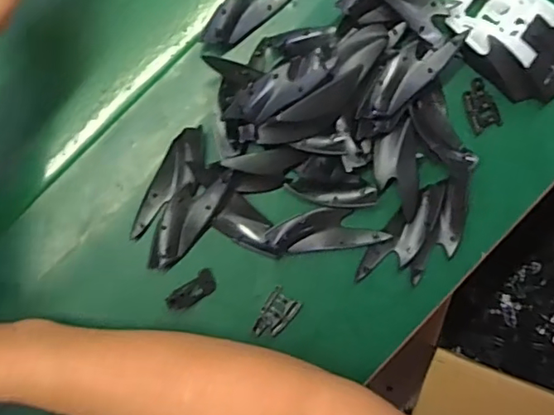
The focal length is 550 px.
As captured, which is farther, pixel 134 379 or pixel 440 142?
pixel 440 142

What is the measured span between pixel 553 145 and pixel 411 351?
1.225 feet

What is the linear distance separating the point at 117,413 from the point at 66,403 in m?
0.036

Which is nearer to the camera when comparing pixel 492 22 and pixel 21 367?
pixel 21 367

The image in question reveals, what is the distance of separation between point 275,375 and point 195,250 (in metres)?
0.122

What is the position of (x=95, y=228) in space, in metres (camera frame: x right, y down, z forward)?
(-0.146, 0.017, 0.436)

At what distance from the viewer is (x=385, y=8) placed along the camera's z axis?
45.8cm

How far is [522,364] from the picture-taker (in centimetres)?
87.4

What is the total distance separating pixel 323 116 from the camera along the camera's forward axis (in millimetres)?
442

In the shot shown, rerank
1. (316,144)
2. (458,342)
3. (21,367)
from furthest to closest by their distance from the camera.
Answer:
(458,342) > (316,144) > (21,367)

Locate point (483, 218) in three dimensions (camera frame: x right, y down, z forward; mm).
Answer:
(175, 9, 475)

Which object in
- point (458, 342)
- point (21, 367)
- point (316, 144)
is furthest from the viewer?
point (458, 342)

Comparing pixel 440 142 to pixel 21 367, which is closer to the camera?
pixel 21 367

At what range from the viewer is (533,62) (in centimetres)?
45.3

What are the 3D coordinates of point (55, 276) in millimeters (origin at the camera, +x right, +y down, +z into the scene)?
(-176, 55, 428)

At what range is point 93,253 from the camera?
43.4 centimetres

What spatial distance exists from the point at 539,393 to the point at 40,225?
669 mm

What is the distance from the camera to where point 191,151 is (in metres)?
0.444

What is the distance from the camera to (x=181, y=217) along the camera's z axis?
1.452 ft

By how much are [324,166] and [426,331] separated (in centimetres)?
41.5

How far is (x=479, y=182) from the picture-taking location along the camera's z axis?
47.9cm

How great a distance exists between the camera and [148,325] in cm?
43.5

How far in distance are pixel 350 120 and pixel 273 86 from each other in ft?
0.233
